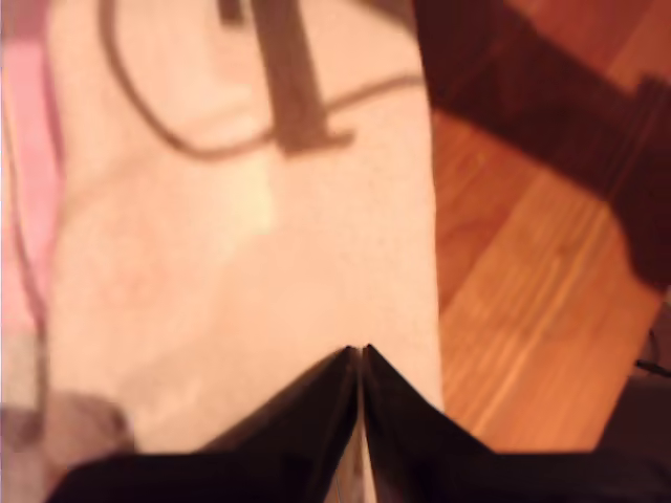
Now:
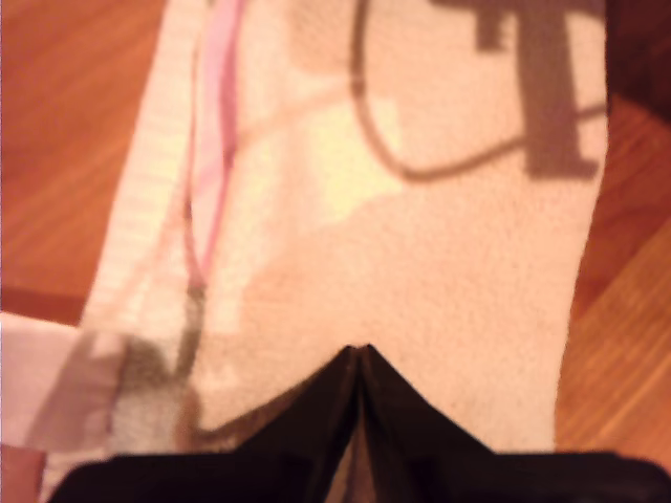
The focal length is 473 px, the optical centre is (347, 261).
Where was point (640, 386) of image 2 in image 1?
[494, 392]
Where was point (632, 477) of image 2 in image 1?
on the gripper
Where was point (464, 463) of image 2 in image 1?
on the gripper
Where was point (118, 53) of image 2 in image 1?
out of view
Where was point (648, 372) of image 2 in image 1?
[501, 378]
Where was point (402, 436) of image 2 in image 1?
on the gripper
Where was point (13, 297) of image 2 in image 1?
out of view
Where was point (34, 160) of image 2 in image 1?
out of view
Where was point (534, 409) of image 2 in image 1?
hidden
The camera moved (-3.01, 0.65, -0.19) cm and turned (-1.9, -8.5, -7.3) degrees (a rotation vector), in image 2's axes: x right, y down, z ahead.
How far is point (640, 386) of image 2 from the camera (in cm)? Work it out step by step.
Same point in image 1: (494, 392)
Lens distortion: small
Corrected for the turn = (494, 392) rotated by (1.9, 8.5, 7.3) degrees = (555, 405)
Parallax in x = 555 - 640 = -85 px
Pixels from centre = 555 - 347 = 208 px
Depth = (focal length * move right - pixels from centre * move ahead) / parallax = (473 * (-3.01) - 208 * (-0.19)) / (-85) = (-1423.73 - (-39.52)) / (-85) = -1384.21 / (-85) = 16.3 cm
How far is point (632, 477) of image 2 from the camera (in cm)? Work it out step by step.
Same point in image 1: it moves with the camera, so can't triangulate
Depth: about 5.3 cm
